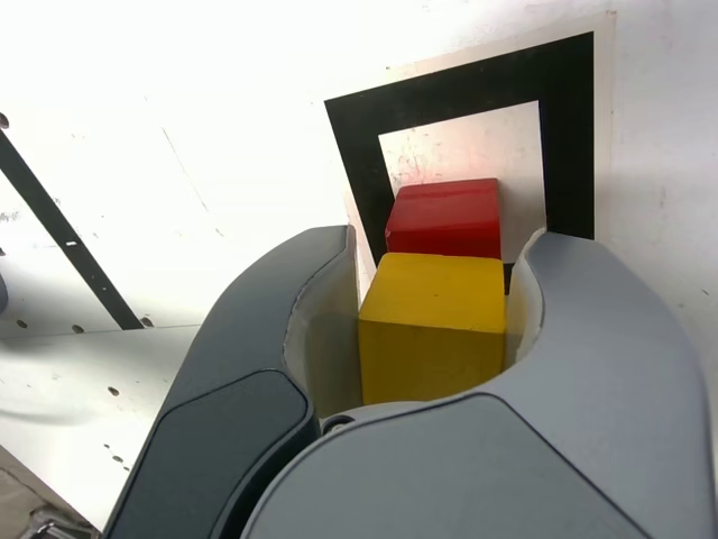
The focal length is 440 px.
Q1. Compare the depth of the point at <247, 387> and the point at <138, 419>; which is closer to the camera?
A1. point at <247, 387>

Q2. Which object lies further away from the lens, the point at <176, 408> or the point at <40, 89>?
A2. point at <40, 89>

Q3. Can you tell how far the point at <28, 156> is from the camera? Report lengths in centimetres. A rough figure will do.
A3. 23

